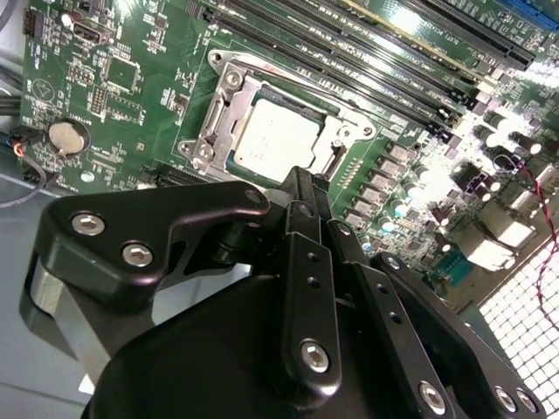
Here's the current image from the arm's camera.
Q: What's the camera-distance offset of pixel (414, 320) beyond pixel (105, 333)? Use metres. Digits only.
A: 0.039
Q: Say whether pixel (243, 36) is located less than 0.098 m from the camera that shot this.
A: No
Q: Please report the distance between the lens and pixel (91, 156). Use metres. Digits only.
A: 0.216
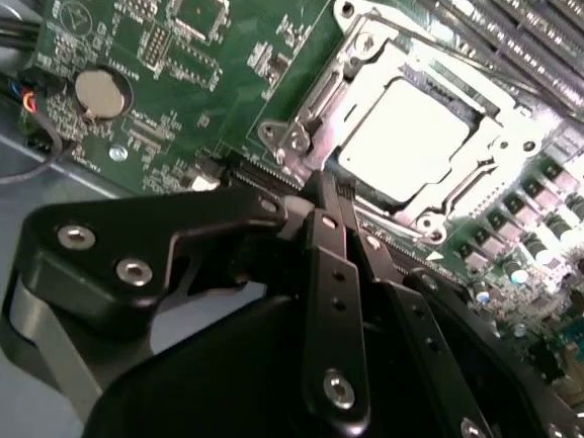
Q: What's the camera-distance offset of pixel (439, 166) beyond pixel (93, 204)? Use metres. Digits only.
A: 0.085
Q: Say whether the cpu cover at (481, 149) is located less than 0.072 m from the camera that shot this.
A: No
Q: Please report the distance between the lens and pixel (227, 173). Use metres. Digits only.
A: 0.167
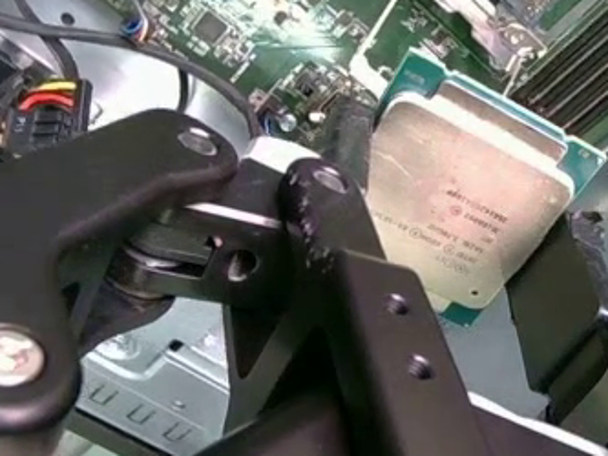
Q: What's the camera-distance offset of pixel (448, 183) beyond pixel (333, 192)? Use metres. Digits only.
A: 0.031
Q: Say whether pixel (159, 285) is located less than 0.2 m from the camera that shot this.
A: Yes
Q: Please report the distance between the lens and the cpu at (464, 208). Use metres. Digits only.
A: 0.145
